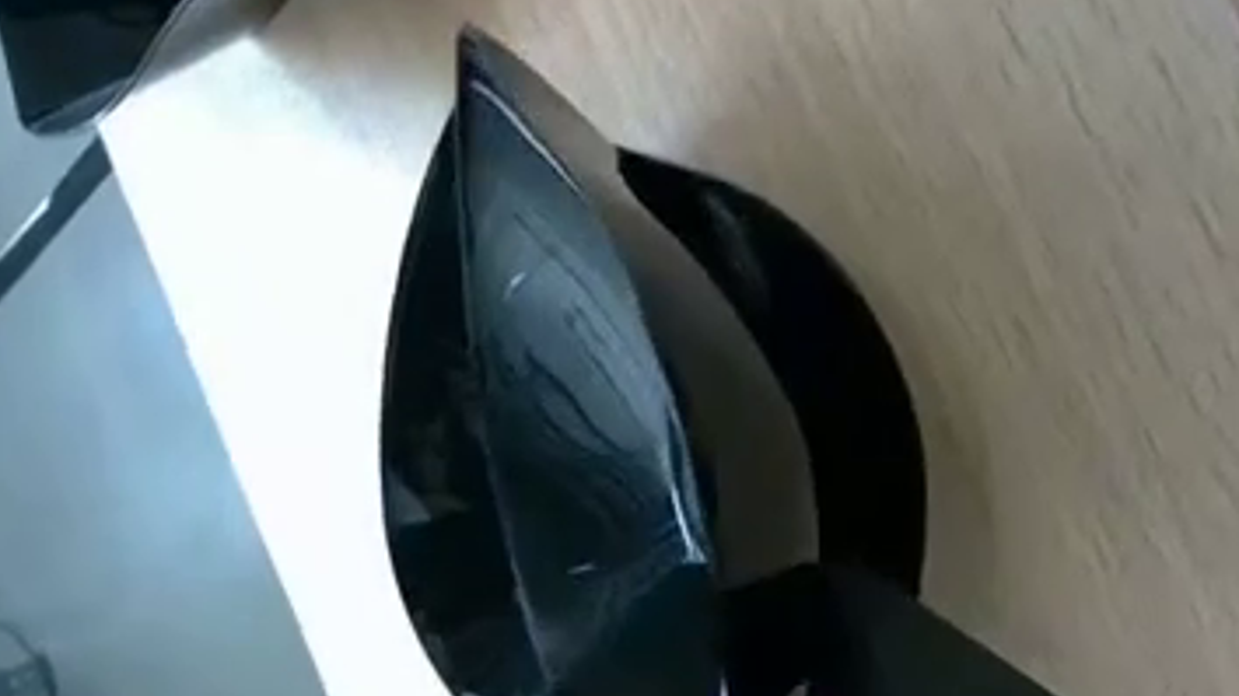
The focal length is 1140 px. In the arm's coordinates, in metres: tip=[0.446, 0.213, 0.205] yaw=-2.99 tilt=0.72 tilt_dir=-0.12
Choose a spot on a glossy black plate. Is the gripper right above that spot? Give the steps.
Glossy black plate: at (558, 438)
Spot straight below the gripper: (966, 549)
Offset right in the image: about -0.023 m
Offset up in the image: about 0.018 m
Image right, in the arm's axes = (cos(yaw), sin(yaw)) = (cos(-2.99), sin(-2.99)) = (-0.989, -0.151)
Image up, in the arm's axes = (-sin(yaw), cos(yaw)) = (0.151, -0.989)
Move = offset right * image right + offset up * image up = -0.023 * (-0.989, -0.151) + 0.018 * (0.151, -0.989) = (0.025, -0.014) m
Goal = tip + move = (0.446, 0.213) + (0.025, -0.014) = (0.471, 0.199) m
Length of the move = sqrt(0.025^2 + (-0.014)^2) = 0.029 m
Lined up (within 0.02 m)? 0.029 >= 0.02, so no
